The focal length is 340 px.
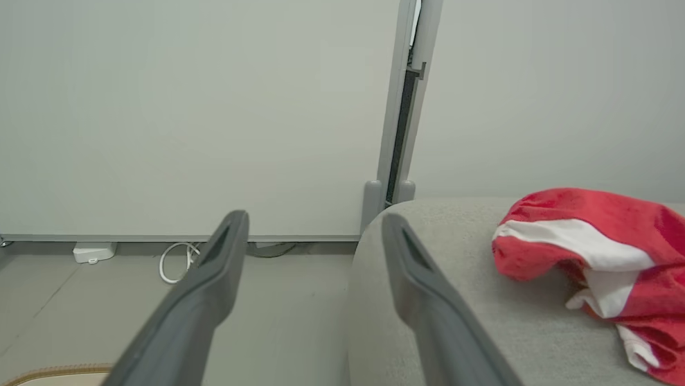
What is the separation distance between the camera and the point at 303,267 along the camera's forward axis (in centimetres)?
85.3

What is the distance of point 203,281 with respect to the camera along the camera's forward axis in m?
0.075

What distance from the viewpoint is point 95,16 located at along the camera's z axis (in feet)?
1.856

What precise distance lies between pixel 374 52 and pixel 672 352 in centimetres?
58.8

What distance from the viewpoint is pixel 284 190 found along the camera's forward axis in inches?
30.51

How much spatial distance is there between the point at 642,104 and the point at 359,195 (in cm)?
63.5

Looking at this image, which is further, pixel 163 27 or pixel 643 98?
pixel 643 98

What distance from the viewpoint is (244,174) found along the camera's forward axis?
2.443 ft

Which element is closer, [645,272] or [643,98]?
[645,272]

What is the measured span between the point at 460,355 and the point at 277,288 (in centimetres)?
76.5

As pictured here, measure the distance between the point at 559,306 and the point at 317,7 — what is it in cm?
57.5

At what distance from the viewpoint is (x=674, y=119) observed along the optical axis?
0.770 metres

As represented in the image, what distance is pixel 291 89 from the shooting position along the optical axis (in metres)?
0.668

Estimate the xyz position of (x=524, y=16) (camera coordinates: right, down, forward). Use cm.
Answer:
(33.2, -32.3, 64.2)

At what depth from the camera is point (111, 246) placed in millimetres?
820

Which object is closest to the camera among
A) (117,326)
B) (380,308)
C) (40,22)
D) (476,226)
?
(380,308)

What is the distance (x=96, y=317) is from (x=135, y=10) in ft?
2.009

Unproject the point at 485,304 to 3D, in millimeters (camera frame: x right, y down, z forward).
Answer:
(130, 101, 312)

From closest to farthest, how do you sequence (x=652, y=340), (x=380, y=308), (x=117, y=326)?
(x=652, y=340), (x=380, y=308), (x=117, y=326)

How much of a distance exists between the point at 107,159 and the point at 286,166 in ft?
1.271

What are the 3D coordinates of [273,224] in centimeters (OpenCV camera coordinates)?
(-17.1, 7.7, 81.8)

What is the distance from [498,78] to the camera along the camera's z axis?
695 millimetres

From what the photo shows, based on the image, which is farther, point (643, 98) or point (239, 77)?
point (643, 98)
